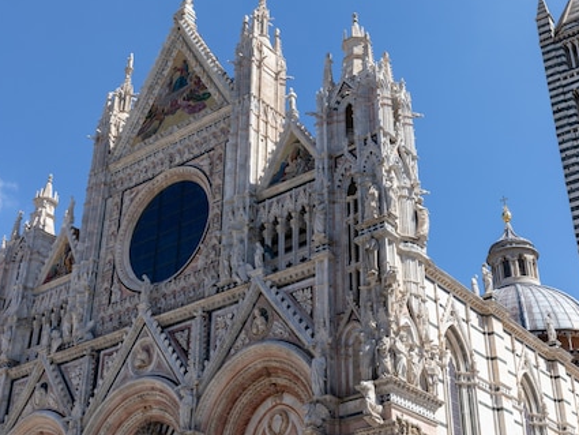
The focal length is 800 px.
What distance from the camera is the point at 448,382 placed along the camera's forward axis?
18748 mm

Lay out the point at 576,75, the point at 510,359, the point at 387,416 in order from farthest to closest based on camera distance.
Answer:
the point at 576,75
the point at 510,359
the point at 387,416

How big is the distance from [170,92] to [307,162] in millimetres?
7421

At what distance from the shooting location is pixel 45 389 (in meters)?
22.8

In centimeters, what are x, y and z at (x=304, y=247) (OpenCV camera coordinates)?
(37, 73, 1961)

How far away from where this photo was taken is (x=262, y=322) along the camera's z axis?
18623 mm

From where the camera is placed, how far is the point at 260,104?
23.2m

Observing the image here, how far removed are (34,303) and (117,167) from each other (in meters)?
5.07

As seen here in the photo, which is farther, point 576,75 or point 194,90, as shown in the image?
point 576,75

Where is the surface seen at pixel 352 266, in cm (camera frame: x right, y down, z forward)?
(136, 107, 1746)

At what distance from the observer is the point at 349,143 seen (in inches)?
764

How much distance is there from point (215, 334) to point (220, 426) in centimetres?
222

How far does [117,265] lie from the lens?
23988 mm

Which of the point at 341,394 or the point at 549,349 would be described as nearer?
the point at 341,394

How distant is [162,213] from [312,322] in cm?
809

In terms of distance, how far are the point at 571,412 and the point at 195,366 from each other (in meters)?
11.9

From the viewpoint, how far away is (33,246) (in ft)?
88.3

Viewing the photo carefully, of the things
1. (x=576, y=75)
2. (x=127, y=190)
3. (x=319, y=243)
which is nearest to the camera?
(x=319, y=243)

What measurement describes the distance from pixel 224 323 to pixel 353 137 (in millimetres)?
5513

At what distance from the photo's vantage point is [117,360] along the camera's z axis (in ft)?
69.2

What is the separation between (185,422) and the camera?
60.9ft

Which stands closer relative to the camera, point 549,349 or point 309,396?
point 309,396

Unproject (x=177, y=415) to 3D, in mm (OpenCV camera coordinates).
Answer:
(-2666, 4721, 19319)
